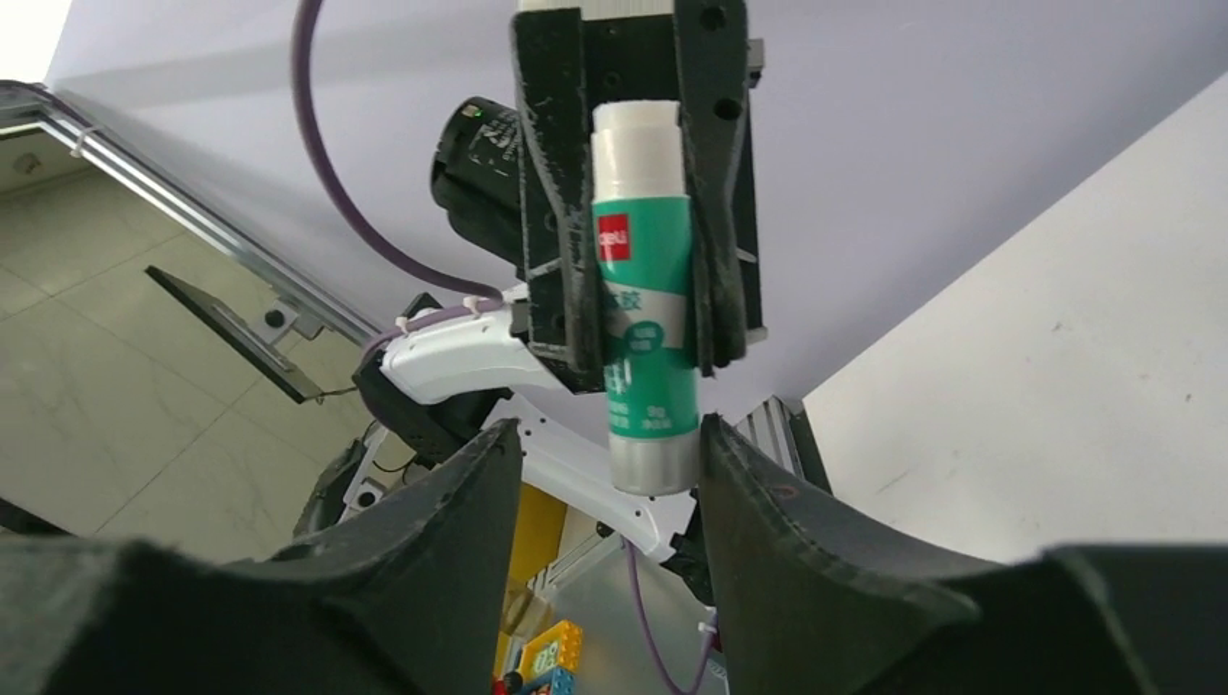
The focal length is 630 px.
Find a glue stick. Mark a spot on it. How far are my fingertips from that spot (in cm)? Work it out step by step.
Where the fingertips would meet: at (609, 428), depth ≈ 14.9 cm
Glue stick: at (642, 203), depth ≈ 11.8 cm
Ahead = object depth - fingertip depth = 11.8 - 14.9 = -3.1 cm
Right of the fingertips ≈ 0.6 cm
Down from the fingertips ≈ -4.6 cm
Total distance = √(ahead² + right² + down²) = √((-3.1)² + 0.6² + (-4.6)²) = 5.6 cm
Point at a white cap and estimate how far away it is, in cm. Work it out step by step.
Location: (637, 133)
Edges: (634, 102), (640, 198)
Size in the image = √((640 - 634)² + (198 - 102)²) = 96 px
Physical size ≈ 1.8 cm
Distance = focal length × physical size / size in the image = 630 × 1.8 / 96 = 11.8 cm
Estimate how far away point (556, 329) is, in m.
0.185
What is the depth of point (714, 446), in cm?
12.3
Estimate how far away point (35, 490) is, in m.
2.343
